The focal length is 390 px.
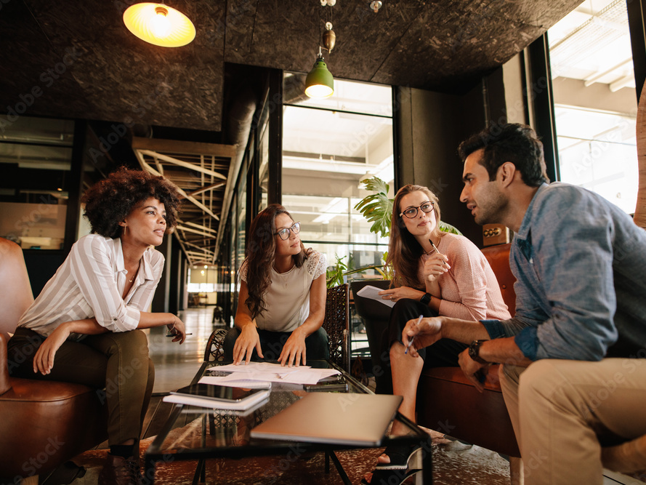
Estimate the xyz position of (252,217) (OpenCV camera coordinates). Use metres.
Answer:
(-0.99, -0.36, 5.50)

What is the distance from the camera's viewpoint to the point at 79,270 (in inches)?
63.6

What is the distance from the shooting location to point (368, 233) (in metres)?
4.16

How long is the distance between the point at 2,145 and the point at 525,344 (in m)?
5.93

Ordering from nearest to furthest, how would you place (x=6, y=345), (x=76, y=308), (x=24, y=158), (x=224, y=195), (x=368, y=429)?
(x=368, y=429) < (x=6, y=345) < (x=76, y=308) < (x=24, y=158) < (x=224, y=195)

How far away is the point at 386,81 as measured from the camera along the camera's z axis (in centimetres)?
404

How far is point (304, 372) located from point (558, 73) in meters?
3.33

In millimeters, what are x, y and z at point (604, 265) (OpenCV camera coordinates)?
(643, 53, 893)

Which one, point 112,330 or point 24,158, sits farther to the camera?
point 24,158

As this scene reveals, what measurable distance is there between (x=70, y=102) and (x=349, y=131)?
10.2 feet

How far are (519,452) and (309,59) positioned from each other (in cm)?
342

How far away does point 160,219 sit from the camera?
1999mm

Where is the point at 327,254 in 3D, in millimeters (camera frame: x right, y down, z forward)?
(45, 121, 4055)

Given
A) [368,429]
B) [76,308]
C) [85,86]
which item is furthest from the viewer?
[85,86]

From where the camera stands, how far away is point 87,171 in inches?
209

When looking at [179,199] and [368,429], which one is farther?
[179,199]

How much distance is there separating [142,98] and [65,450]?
3839 mm

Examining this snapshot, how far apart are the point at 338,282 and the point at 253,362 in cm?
203

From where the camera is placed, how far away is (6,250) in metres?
1.86

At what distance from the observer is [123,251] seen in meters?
1.93

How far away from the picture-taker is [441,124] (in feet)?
13.7

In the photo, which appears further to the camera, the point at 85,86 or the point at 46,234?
the point at 46,234

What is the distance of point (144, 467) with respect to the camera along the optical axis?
0.74 meters
